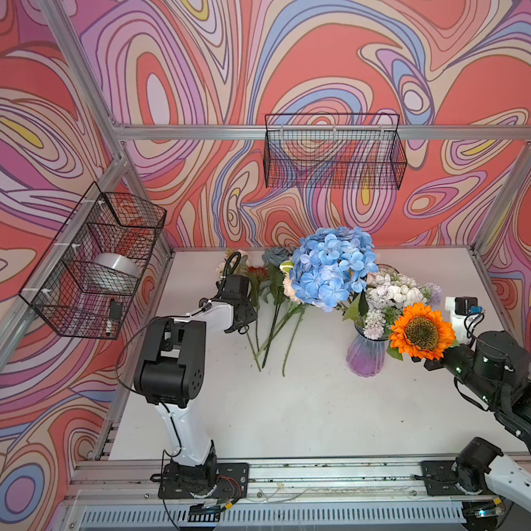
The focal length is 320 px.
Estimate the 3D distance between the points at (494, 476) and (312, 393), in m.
0.439
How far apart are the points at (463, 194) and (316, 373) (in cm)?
78.8
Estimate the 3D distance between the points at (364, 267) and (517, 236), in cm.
78.1
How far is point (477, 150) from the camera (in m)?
1.007
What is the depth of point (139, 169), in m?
1.015
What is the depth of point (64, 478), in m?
0.729
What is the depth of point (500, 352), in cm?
48.1
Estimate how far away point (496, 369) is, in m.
0.486
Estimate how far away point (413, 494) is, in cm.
73.2
